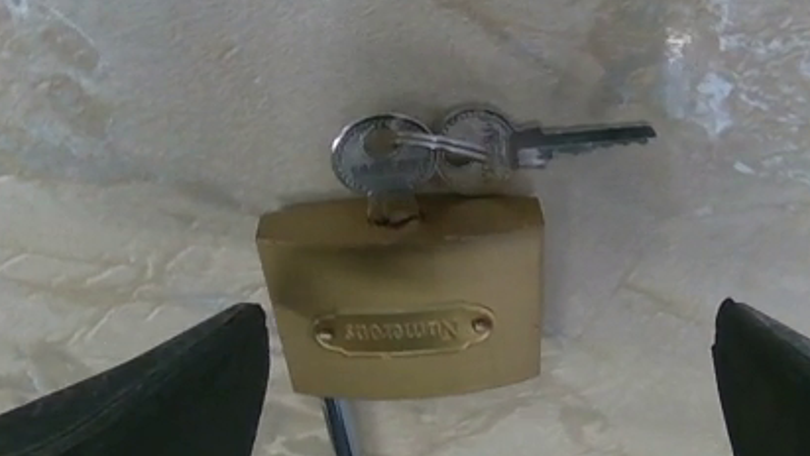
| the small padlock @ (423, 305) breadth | 5.6 cm |
